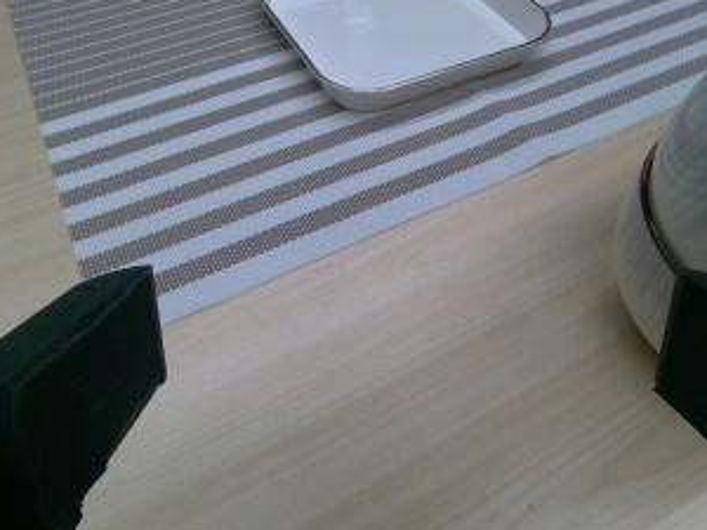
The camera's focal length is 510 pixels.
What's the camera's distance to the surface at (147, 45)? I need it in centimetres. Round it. Approximately 32 centimetres.
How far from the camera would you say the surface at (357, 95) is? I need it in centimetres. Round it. The depth is 27 centimetres.
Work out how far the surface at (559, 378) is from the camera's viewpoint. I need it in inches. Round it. The surface at (559, 378) sits about 8 inches away.
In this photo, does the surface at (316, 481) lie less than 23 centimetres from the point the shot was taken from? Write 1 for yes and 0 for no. 1
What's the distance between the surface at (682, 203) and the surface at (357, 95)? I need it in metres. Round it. About 0.17 metres, straight-line.
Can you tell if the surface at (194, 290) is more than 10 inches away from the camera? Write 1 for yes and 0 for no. 0
